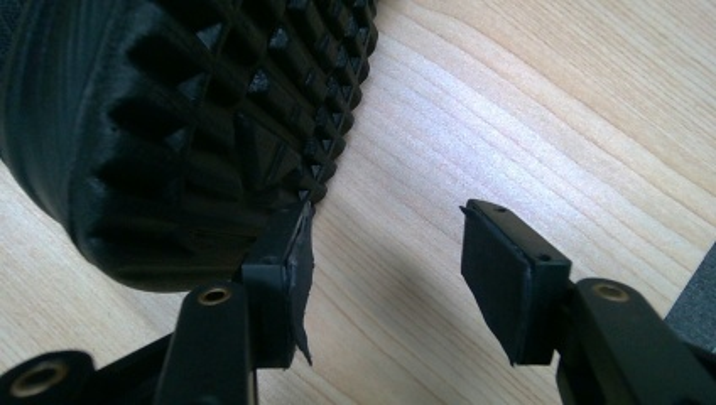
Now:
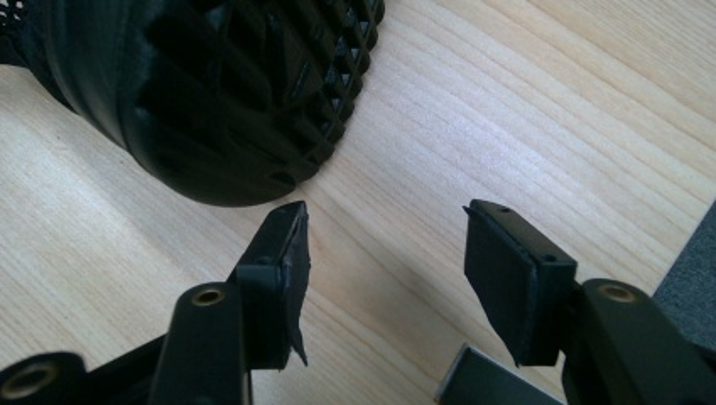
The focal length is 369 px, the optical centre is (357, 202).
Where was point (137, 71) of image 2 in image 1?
[89, 209]
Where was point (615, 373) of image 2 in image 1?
on the gripper
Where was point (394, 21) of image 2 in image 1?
[379, 73]
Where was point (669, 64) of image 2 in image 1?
[656, 126]
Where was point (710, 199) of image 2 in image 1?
[693, 267]
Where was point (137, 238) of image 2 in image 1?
[112, 299]
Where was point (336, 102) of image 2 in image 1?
[317, 168]
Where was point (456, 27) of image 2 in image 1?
[443, 82]
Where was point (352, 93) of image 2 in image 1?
[333, 155]
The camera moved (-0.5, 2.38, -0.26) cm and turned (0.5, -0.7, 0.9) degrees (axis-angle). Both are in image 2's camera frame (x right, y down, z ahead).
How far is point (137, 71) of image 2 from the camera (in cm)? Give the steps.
In image 1: (89, 209)
Lens distortion: small
Without the rotation = (89, 209) rotated by (-0.5, 0.7, -0.9) degrees = (96, 216)
Disparity in y = 216 - 71 = 145 px
Pixels from centre = 216 - 202 = 14 px
Depth = (focal length × move down - pixels from centre × move ahead) / disparity = (369 × 2.38 - 14 × (-0.26)) / 145 = (878.22 - (-3.64)) / 145 = 881.86 / 145 = 6.1 cm
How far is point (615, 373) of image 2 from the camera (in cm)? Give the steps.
In image 1: it moves with the camera, so can't triangulate
Estimated depth ≈ 5.2 cm
